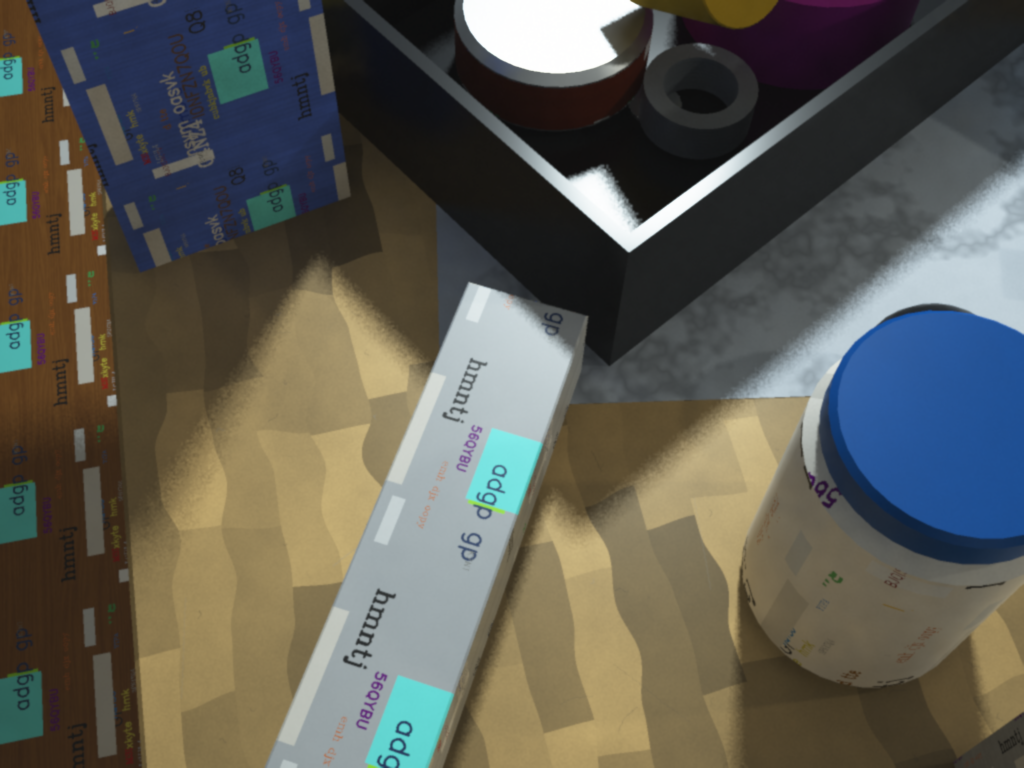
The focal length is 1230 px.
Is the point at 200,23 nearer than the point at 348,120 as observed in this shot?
Yes

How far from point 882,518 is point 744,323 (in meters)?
0.177

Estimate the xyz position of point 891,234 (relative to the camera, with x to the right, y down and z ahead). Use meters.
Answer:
(0.158, -0.062, 0.514)

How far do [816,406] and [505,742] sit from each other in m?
0.153

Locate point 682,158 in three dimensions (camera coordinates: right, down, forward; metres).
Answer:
(0.073, -0.097, 0.529)

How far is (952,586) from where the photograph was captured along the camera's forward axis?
0.331 meters

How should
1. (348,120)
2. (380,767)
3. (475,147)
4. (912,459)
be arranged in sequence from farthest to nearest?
1. (348,120)
2. (475,147)
3. (380,767)
4. (912,459)

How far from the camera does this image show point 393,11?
55.8cm

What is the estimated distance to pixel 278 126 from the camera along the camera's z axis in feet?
1.527

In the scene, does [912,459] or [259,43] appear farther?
[259,43]

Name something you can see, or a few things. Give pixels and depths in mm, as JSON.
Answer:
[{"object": "can", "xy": [552, 58], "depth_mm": 507}]

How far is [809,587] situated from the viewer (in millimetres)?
374

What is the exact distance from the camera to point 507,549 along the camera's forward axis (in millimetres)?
404

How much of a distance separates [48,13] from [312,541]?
19.5 cm

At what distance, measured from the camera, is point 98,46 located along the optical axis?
0.399 metres

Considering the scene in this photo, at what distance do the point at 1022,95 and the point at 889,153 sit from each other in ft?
0.243

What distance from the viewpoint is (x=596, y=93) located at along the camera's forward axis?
51.3 centimetres

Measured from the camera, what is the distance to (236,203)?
489mm
